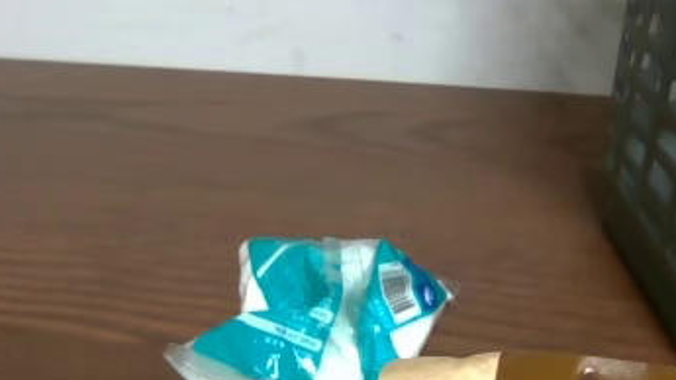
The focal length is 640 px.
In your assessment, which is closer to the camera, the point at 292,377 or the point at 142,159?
the point at 292,377

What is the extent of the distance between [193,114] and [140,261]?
0.20 meters

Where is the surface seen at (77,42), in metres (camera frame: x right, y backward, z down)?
(-0.251, -0.623, -0.142)

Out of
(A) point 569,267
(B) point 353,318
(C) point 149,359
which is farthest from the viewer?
(A) point 569,267

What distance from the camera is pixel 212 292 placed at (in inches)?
13.95

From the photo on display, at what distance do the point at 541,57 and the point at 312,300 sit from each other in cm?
40.5

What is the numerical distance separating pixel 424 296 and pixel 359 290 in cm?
4.2

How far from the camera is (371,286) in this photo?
0.29 m

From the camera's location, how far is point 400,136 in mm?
520

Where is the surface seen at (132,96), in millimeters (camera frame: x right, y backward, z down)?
(-181, -569, -82)

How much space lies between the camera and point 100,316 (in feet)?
1.10

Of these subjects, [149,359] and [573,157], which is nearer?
[149,359]

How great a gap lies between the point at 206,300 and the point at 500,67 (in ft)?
1.25

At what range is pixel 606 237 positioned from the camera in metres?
0.41

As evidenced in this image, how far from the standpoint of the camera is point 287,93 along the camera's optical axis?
1.917 ft

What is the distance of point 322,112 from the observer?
0.55m

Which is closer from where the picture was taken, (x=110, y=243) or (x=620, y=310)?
(x=620, y=310)

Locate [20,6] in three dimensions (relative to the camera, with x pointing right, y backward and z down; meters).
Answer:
(-0.299, -0.610, -0.172)

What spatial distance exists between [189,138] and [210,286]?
0.604ft

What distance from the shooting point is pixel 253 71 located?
62.3 cm

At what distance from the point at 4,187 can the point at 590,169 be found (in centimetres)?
42.5

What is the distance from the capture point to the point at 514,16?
57.4 cm

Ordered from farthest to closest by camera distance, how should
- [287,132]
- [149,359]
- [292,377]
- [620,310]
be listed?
[287,132]
[620,310]
[149,359]
[292,377]
